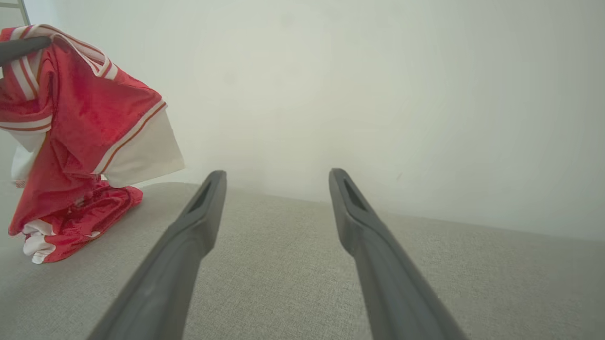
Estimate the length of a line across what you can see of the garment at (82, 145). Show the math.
Real size ~ 30.8 cm
Endpoints: (53, 27), (104, 231)
Size in pixels = sqrt((104 - 53)**2 + (231 - 27)**2) = 210 px
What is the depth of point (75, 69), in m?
0.306
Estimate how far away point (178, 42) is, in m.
0.685
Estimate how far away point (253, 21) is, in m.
0.572
